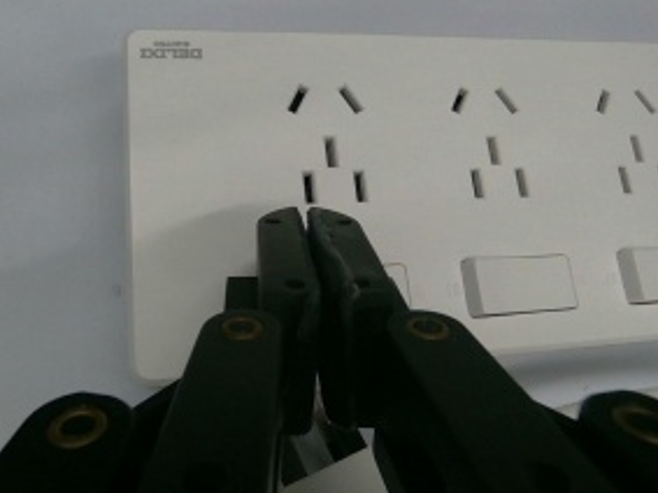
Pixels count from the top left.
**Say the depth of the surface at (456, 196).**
0.13 m

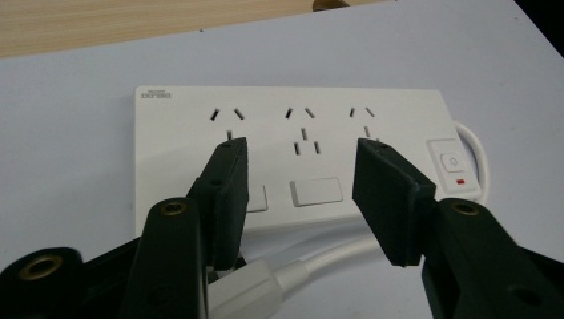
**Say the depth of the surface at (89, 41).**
0.21 m

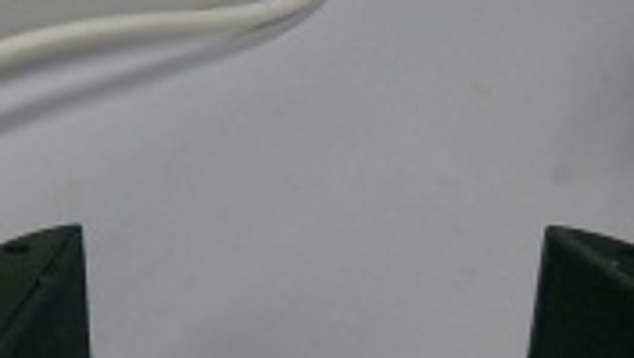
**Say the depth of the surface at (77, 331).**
0.10 m

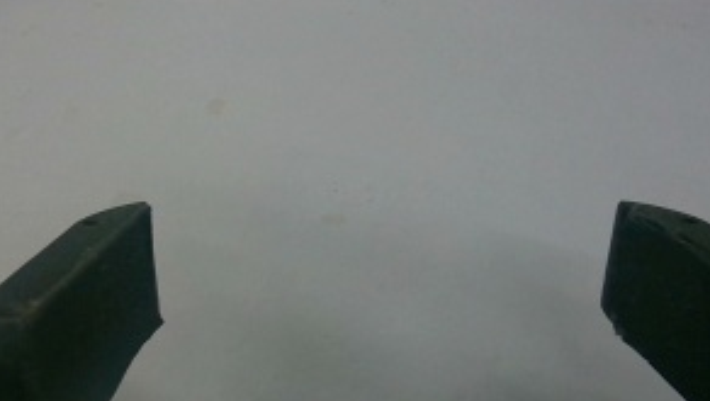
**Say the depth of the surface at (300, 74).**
0.18 m

